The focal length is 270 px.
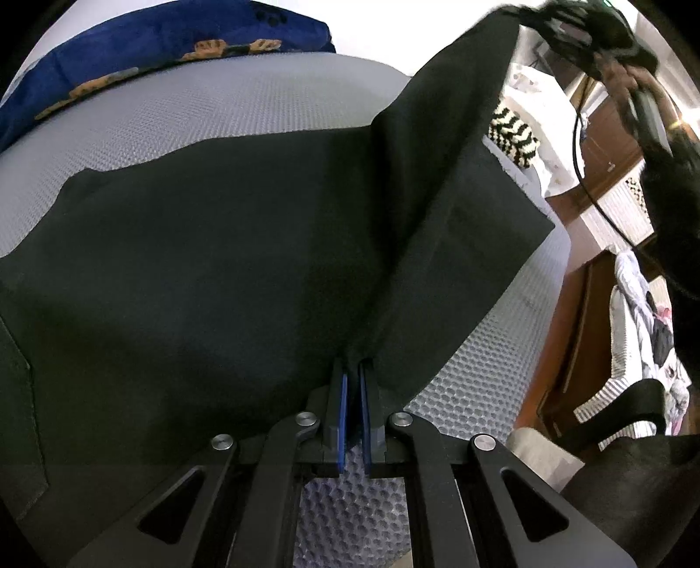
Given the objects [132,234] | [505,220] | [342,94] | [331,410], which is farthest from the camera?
[342,94]

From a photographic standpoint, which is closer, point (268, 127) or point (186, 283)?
point (186, 283)

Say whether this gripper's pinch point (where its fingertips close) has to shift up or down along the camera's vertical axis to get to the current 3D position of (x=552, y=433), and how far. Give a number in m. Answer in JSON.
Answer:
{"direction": "down", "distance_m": 0.608}

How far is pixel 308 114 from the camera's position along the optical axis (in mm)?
235

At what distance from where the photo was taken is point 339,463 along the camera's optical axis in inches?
2.45

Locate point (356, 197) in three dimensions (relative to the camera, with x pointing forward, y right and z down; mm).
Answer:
(179, 4, -68)

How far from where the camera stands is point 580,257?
164.4 cm

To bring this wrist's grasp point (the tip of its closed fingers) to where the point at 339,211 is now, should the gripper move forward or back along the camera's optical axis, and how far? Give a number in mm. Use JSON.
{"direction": "forward", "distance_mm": 38}

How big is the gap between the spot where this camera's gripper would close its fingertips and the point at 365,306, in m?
0.033

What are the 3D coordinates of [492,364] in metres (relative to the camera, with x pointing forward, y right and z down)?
(0.164, 0.098, 0.048)

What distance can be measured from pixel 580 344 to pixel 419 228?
1.617m

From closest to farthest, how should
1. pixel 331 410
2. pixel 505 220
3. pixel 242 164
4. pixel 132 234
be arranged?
pixel 331 410, pixel 132 234, pixel 242 164, pixel 505 220

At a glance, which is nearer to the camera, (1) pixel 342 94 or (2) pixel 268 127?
(2) pixel 268 127

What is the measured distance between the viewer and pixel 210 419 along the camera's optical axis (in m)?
0.095

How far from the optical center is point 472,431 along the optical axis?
0.447ft

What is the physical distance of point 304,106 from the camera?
9.49 inches

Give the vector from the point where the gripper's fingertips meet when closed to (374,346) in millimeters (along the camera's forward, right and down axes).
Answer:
(3, 12, -9)

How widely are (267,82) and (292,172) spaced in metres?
0.207

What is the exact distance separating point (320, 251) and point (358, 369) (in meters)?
0.069

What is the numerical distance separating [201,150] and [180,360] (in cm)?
14.9

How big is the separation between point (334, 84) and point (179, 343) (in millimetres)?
383

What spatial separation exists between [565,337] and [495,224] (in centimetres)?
156.7

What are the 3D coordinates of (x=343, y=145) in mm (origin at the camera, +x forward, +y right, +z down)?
(206, -6, -128)

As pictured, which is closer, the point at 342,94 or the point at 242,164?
the point at 242,164

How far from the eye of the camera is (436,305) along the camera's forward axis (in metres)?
0.162

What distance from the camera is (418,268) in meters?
0.166

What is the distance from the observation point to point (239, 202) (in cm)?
14.6
